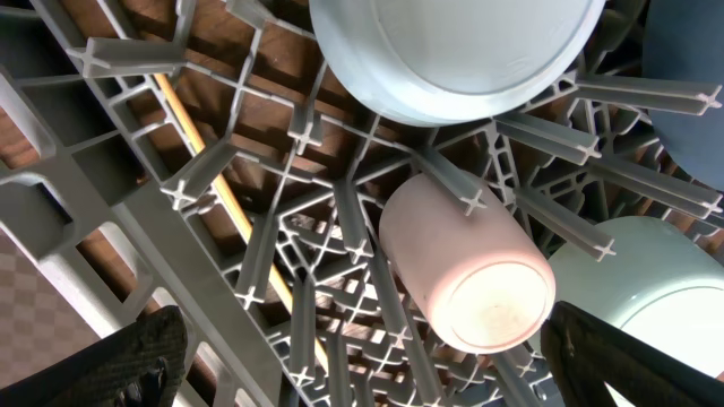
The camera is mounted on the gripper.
1. Estimate the distance that separates the spot at pixel [112, 195] and the light-blue bowl located at [453, 51].
a. 330 millimeters
b. 170 millimeters
c. 88 millimeters
b
2. Estimate how far from the lens the pink cup located at [470, 266] is.
a. 256 millimeters
b. 149 millimeters
b
3. From the camera, how far is the light-blue bowl located at [453, 51]?
a. 129 millimeters
b. 46 millimeters
c. 77 millimeters
d. 217 millimeters
a
4. Find the depth of the spot at pixel [623, 165].
a. 414 millimeters
b. 218 millimeters
c. 788 millimeters
b
5. What distance separates the spot at pixel [408, 165] from the camera?
a. 471 millimeters
b. 234 millimeters
b
